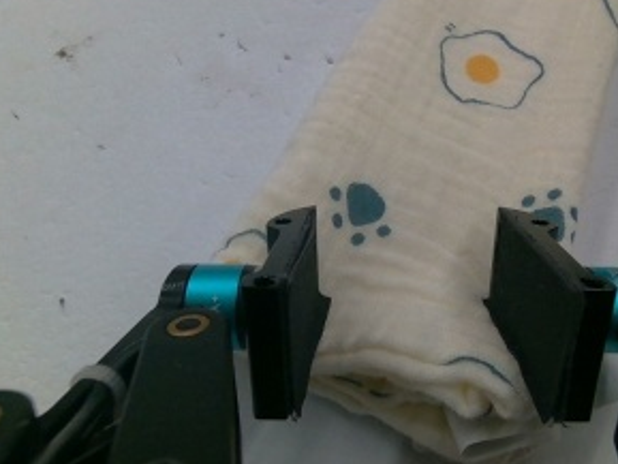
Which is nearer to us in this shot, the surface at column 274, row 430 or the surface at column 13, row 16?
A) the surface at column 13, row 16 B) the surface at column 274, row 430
B) the surface at column 274, row 430

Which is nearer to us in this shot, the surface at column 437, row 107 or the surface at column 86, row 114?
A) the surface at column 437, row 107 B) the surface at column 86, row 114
A) the surface at column 437, row 107

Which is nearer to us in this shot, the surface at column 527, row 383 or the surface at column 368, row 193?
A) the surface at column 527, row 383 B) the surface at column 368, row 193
A) the surface at column 527, row 383

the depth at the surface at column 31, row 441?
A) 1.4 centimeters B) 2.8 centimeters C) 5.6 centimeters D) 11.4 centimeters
C) 5.6 centimeters

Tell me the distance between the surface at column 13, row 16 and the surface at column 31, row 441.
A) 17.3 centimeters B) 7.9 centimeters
A) 17.3 centimeters

